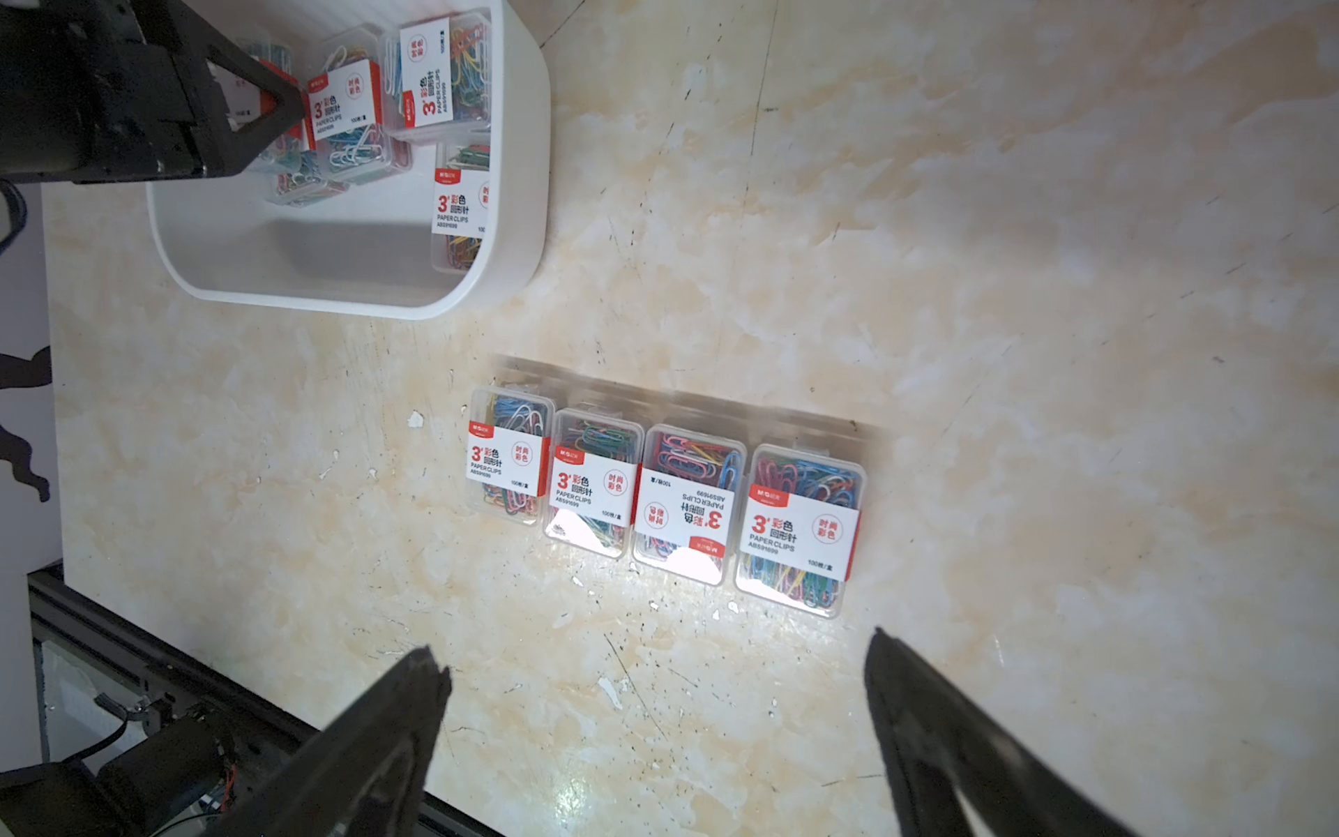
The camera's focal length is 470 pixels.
Tell me the actual length of the labelled case near column 593, row 434. In inches, please. Number only. 3
Judging by the image, how wide do you think the labelled case near column 593, row 434 is in inches? Number only. 2
how far between the labelled case near column 593, row 434 and the white storage box near column 337, row 254
In inches, please. Number only. 9
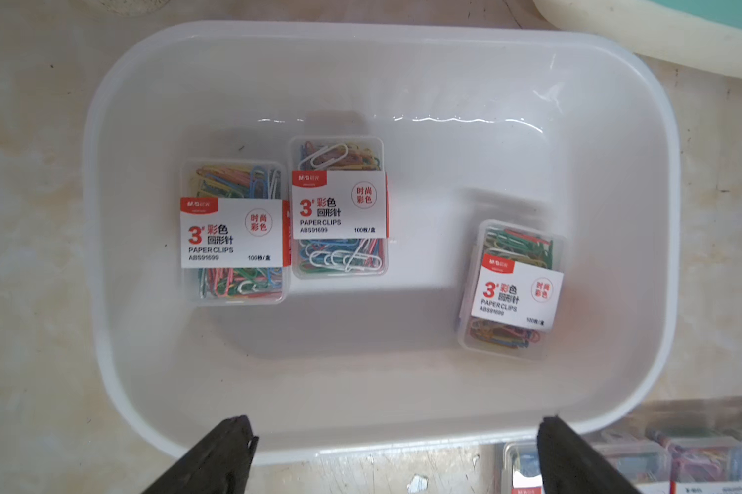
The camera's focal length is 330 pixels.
Tell me the actual length of the white low-walled plastic storage box near column 523, row 124. In inches, please. Number only. 10
